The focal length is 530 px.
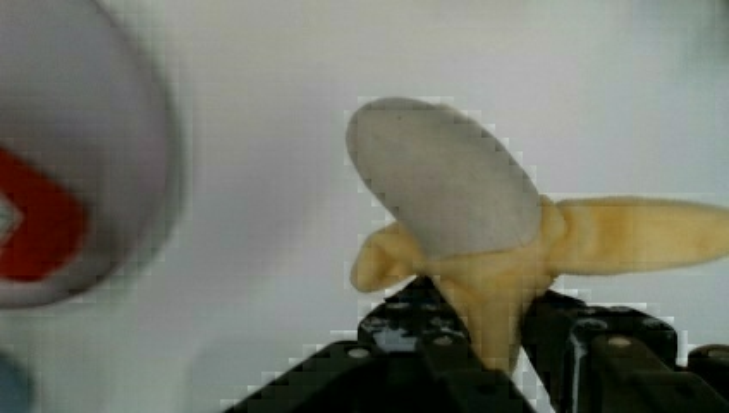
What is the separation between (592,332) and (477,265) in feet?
0.17

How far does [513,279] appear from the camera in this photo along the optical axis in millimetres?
171

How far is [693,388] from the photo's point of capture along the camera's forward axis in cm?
8.8

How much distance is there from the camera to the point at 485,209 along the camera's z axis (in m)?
0.17

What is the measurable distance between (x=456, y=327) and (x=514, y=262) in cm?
5.4

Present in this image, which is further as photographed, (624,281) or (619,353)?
(624,281)

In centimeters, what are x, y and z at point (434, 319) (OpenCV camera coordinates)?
(1.5, 2.9, 12.8)

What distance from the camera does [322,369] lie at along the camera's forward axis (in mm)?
101

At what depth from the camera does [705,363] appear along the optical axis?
109 millimetres

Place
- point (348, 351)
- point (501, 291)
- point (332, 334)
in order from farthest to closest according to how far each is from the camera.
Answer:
1. point (332, 334)
2. point (501, 291)
3. point (348, 351)

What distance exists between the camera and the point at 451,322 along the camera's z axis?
127 mm

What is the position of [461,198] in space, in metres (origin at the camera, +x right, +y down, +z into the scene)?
(0.029, -0.001, 0.173)

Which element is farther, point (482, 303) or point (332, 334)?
point (332, 334)

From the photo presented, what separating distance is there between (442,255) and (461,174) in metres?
0.03

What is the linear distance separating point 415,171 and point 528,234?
0.04 m

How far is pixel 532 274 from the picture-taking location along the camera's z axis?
0.567ft

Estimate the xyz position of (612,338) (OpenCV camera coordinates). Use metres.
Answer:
(0.054, 0.031, 0.119)

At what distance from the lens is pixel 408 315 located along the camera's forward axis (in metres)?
0.15

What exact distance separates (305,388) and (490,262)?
93mm

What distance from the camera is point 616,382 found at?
0.11 meters

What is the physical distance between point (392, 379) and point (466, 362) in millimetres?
16

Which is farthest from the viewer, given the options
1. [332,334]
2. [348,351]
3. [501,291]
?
[332,334]

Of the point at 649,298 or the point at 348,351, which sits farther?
the point at 649,298
